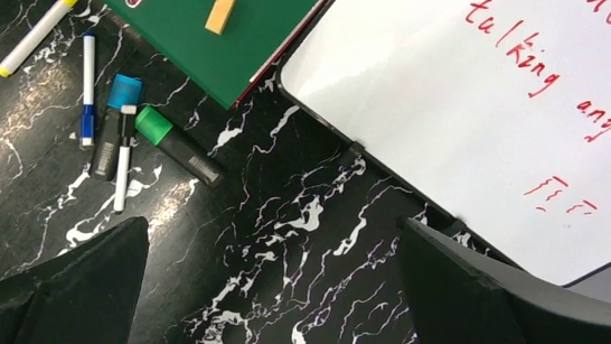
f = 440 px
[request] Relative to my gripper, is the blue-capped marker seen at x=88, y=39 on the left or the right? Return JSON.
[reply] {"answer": "left"}
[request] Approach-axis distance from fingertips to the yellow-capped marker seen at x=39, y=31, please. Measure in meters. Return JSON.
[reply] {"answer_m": 0.291}
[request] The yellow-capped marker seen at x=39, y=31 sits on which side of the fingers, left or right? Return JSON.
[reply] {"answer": "left"}
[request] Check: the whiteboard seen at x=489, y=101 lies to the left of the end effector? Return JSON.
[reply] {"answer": false}
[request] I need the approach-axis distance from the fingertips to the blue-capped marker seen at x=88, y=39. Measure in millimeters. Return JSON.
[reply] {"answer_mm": 290}
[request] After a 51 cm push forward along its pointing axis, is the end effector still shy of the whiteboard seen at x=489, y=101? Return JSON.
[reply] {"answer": false}
